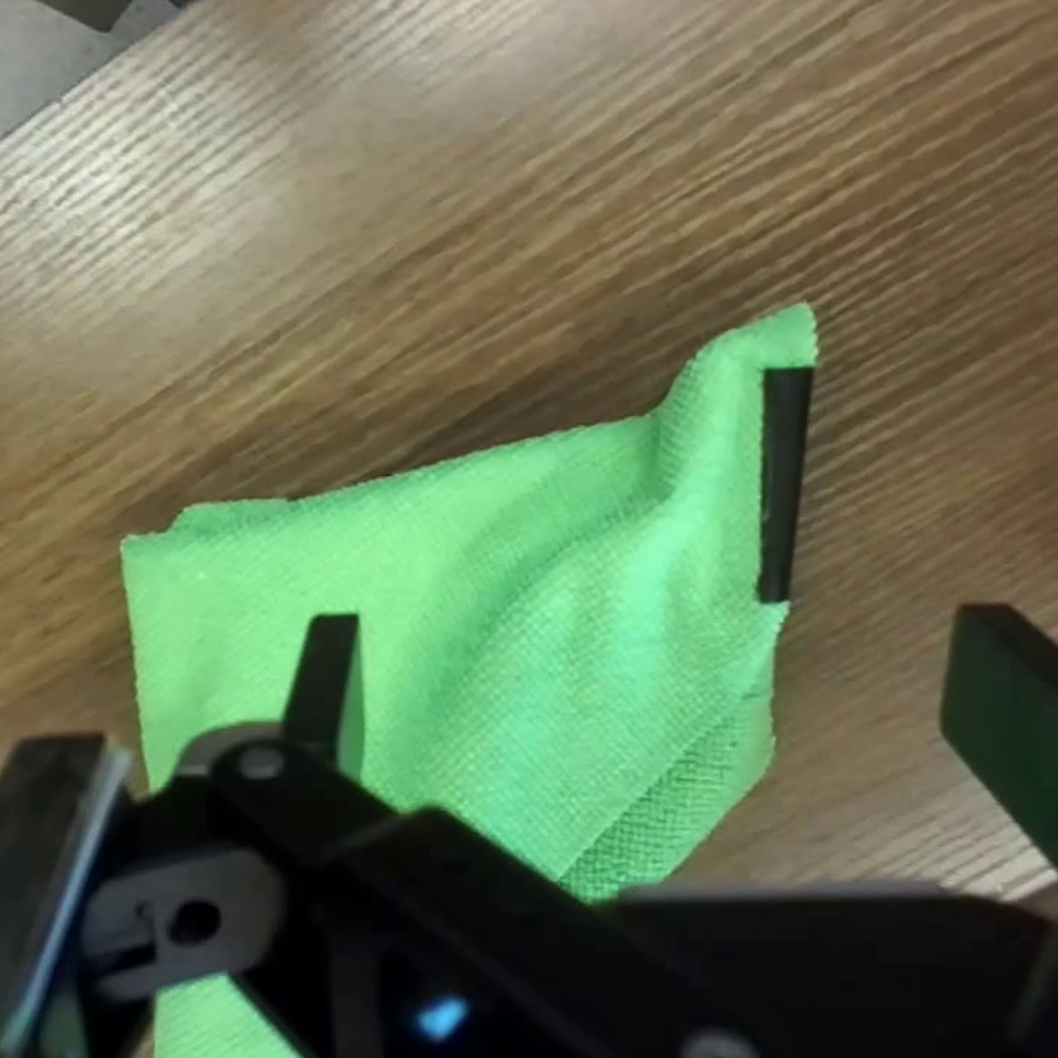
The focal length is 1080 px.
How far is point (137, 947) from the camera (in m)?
0.102
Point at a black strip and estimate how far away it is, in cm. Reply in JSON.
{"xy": [786, 485], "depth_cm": 23.8}
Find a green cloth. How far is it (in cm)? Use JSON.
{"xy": [494, 601], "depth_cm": 25.1}
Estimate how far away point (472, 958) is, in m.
0.079
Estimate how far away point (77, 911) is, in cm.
9.1
